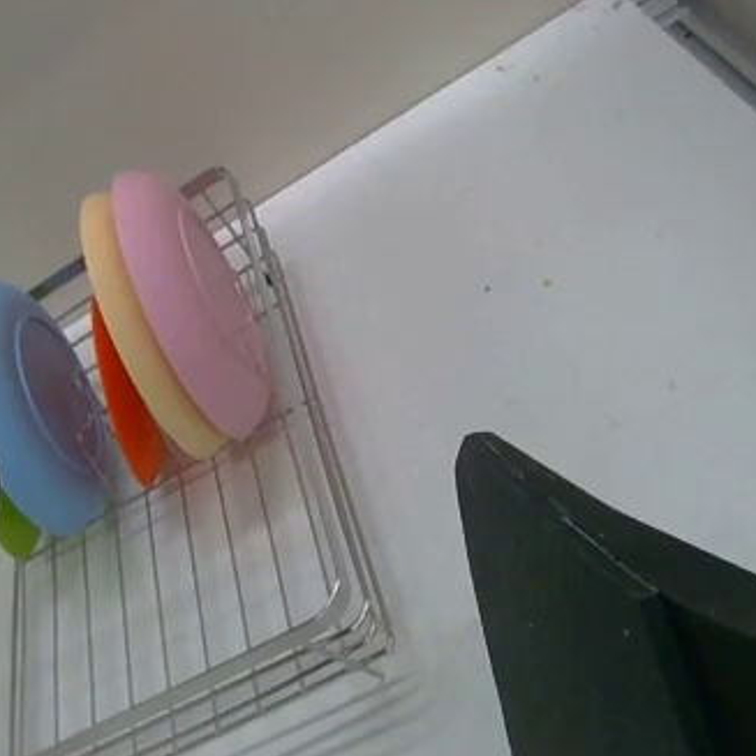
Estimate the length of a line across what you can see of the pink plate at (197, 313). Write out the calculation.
Actual span ≈ 18.4 cm
Edges: (128, 172), (256, 426)
Span in the image = √((256 − 128)² + (426 − 172)²) = 284 px
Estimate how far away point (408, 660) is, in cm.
50.6
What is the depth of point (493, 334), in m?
0.609
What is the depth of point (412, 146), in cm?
77.3
